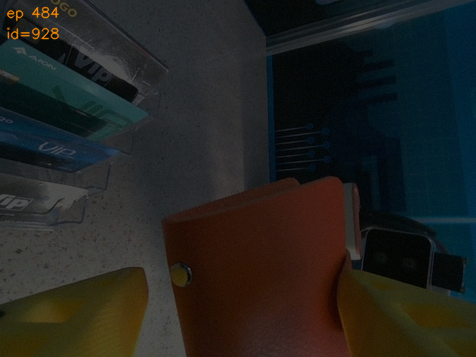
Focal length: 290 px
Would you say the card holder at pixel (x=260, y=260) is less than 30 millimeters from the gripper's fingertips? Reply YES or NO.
YES.

